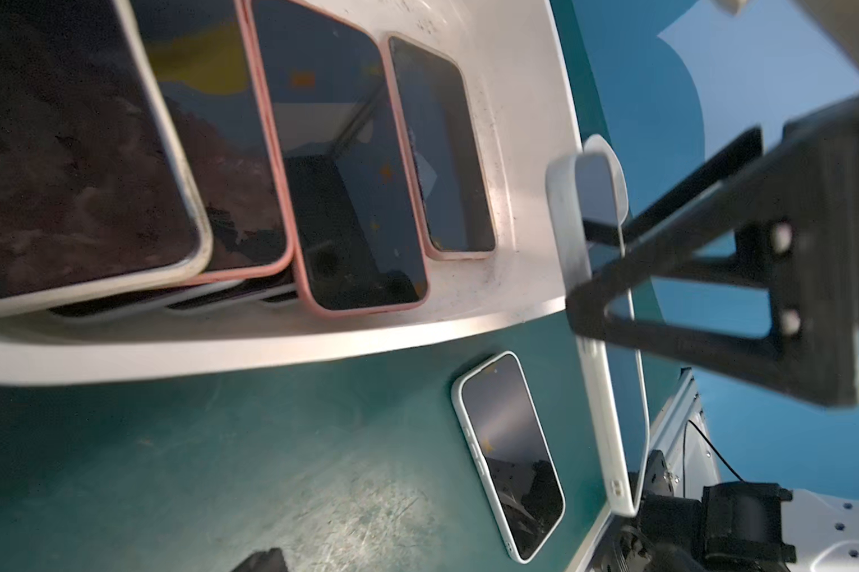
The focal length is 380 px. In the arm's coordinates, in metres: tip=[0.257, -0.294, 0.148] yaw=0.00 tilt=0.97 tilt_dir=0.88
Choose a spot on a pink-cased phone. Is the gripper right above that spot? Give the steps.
Pink-cased phone: pixel (265, 101)
Spot straight below the gripper: (288, 493)
Error right in the picture ~ -0.041 m
Error up in the picture ~ 0.160 m
Picture right, in the arm's axes = (cos(yaw), sin(yaw)) = (cos(0.00), sin(0.00)) = (1.000, 0.000)
Picture up, in the arm's axes = (-sin(yaw), cos(yaw)) = (0.000, 1.000)
Move = error right * picture right + error up * picture up = -0.041 * (1.000, 0.000) + 0.160 * (0.000, 1.000) = (-0.041, 0.160) m
Target = tip + move = (0.257, -0.294) + (-0.041, 0.160) = (0.216, -0.134) m
Distance to move = sqrt((-0.041)**2 + 0.160**2) = 0.165 m
Lined up (within 0.02 m)? 0.165 >= 0.02, so no
